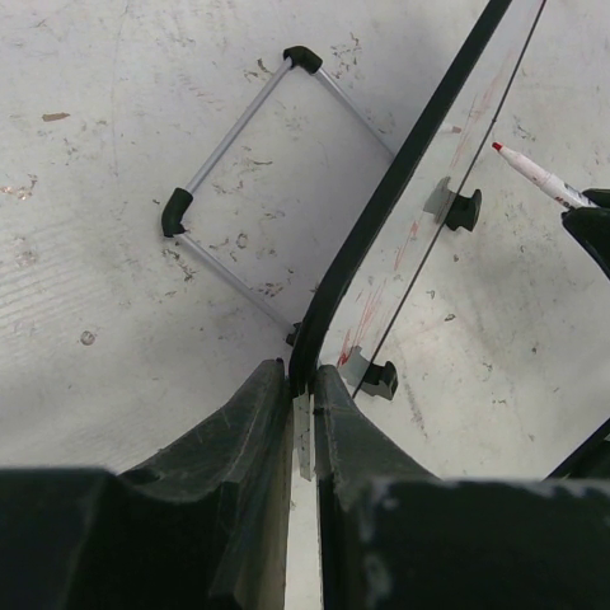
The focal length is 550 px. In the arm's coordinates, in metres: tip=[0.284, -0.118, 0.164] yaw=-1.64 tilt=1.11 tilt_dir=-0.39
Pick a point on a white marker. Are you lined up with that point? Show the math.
White marker: pixel (559, 191)
Going straight down, the gripper lands at: (147, 376)
Offset right in the picture ≈ 0.175 m
Offset up in the picture ≈ 0.097 m
Picture right, in the arm's axes = (cos(yaw), sin(yaw)) = (cos(-1.64), sin(-1.64)) = (-0.069, -0.998)
Picture up, in the arm's axes = (-sin(yaw), cos(yaw)) = (0.998, -0.069)
Move = offset right × picture right + offset up × picture up = 0.175 × (-0.069, -0.998) + 0.097 × (0.998, -0.069) = (0.085, -0.181) m
New position = tip + move = (0.284, -0.118) + (0.085, -0.181) = (0.369, -0.299) m
Length of the move = √(0.085² + (-0.181)²) = 0.200 m
Lined up (within 0.02 m)? 0.200 ≥ 0.02, so no
